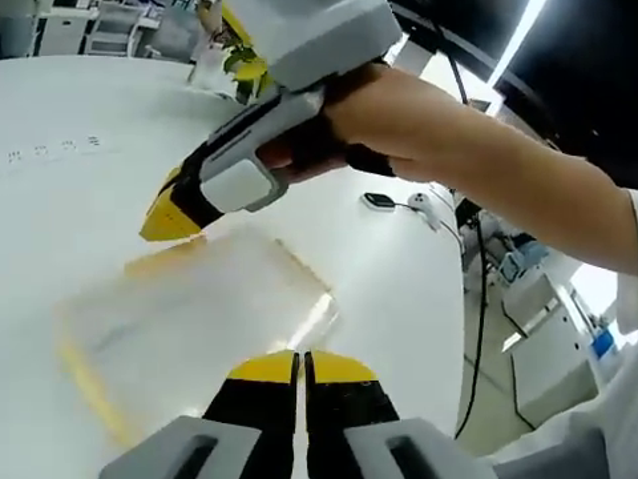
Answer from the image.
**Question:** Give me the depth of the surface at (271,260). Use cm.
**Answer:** 32.3 centimeters.

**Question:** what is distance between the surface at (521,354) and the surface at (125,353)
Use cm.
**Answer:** 299.1 centimeters.

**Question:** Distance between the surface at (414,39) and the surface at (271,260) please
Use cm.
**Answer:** 595.5 centimeters.

